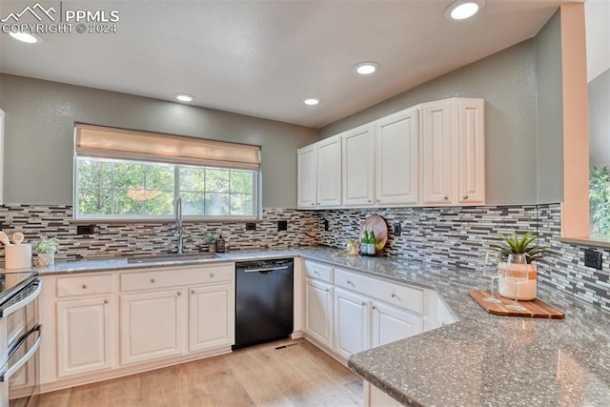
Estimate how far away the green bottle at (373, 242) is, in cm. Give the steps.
Opposite edges: (370, 227), (375, 254)
Real size: about 26.3 cm
Size in the image = sqrt((375 - 370)^2 + (254 - 227)^2) = 27 px
Focal length: about 300 px
Depth = focal length * real size / size in the image = 300 * 26.3 / 27 = 292.2 cm
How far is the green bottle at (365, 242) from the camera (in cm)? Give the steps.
Opposite edges: (365, 229), (365, 255)
Real size: about 25.9 cm
Size in the image = 255 - 229 = 26 px
Depth = focal length * real size / size in the image = 300 * 25.9 / 26 = 298.8 cm
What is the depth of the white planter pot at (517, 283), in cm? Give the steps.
Opposite edges: (497, 281), (537, 281)
Real size: about 18.9 cm
Size in the image = 537 - 497 = 40 px
Depth = focal length * real size / size in the image = 300 * 18.9 / 40 = 141.8 cm
